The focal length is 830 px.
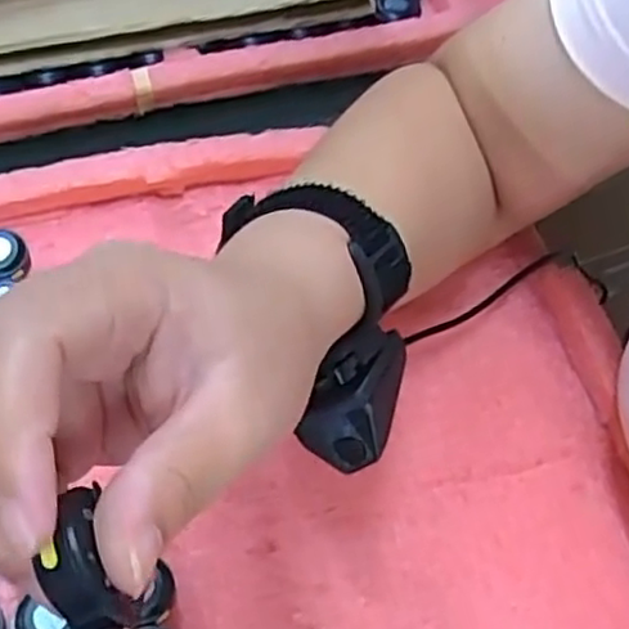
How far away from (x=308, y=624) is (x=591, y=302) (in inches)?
8.18

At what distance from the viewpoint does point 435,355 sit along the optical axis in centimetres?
40.7

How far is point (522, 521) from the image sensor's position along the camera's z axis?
1.216 ft

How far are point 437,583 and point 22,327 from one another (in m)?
0.249

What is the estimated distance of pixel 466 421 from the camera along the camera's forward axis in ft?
1.286

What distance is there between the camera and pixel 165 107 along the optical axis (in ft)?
1.618

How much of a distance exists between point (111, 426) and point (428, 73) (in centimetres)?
24.5

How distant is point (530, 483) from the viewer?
381 millimetres

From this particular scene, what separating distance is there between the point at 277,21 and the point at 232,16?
1.11 inches

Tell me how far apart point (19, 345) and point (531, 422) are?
293mm

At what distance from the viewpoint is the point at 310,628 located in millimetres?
334

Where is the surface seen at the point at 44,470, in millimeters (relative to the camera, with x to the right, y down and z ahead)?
(-51, 29, 151)

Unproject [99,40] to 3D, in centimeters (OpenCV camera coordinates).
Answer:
(-12.4, -15.6, 47.6)

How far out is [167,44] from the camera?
490 millimetres

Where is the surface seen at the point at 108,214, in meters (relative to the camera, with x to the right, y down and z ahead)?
(-0.110, -0.053, 0.439)

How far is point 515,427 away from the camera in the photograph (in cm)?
39.5

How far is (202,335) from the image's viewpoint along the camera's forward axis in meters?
0.196

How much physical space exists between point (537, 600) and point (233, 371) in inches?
8.53
